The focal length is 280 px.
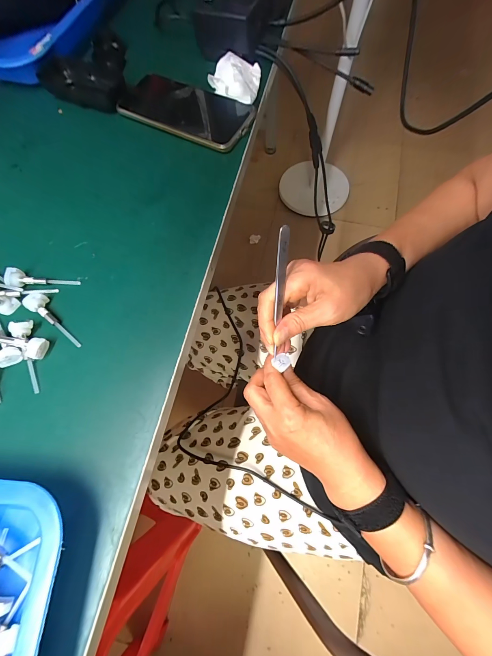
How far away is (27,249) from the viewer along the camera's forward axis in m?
0.289

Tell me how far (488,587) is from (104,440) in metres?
0.315

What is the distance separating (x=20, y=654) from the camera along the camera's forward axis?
0.156m

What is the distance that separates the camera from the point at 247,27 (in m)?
0.324

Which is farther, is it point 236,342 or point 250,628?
point 250,628

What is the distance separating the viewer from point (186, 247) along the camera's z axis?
0.929 feet

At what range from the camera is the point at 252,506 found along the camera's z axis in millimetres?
393

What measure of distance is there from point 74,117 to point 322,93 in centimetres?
82.7

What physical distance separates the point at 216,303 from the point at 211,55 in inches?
13.90

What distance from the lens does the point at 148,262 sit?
280 millimetres

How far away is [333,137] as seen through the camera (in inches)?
43.80

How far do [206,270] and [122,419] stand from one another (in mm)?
153

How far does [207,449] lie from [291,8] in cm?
72.0

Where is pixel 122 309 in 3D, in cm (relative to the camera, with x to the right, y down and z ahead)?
(-11.7, -1.8, 26.2)

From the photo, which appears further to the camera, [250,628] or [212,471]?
[250,628]

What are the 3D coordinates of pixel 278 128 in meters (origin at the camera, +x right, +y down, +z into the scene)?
(0.126, -0.767, 1.066)

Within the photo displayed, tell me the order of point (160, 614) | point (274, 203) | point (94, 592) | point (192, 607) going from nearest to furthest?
1. point (94, 592)
2. point (160, 614)
3. point (192, 607)
4. point (274, 203)

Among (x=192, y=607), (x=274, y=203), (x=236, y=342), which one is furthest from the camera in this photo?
(x=274, y=203)

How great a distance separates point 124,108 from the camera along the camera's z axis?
1.110 ft

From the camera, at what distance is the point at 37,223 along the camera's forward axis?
304 millimetres

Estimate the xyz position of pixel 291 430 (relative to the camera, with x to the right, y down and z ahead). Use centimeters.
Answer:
(4.0, 9.0, 24.4)

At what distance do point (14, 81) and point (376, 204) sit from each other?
3.706ft

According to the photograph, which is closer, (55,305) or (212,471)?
(55,305)
